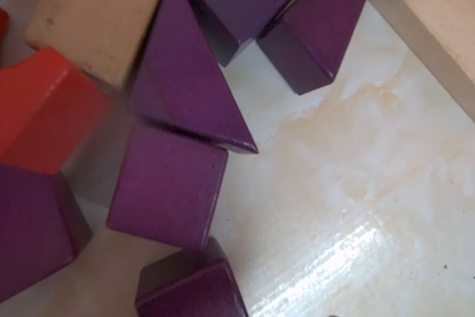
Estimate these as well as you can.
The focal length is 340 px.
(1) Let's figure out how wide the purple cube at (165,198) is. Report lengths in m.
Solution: 0.029 m
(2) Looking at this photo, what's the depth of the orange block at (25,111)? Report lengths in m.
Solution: Its depth is about 0.082 m.
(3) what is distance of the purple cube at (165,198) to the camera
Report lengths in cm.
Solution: It's 9.9 cm away.
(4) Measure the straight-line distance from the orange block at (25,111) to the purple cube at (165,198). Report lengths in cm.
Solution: Just about 4.1 cm.
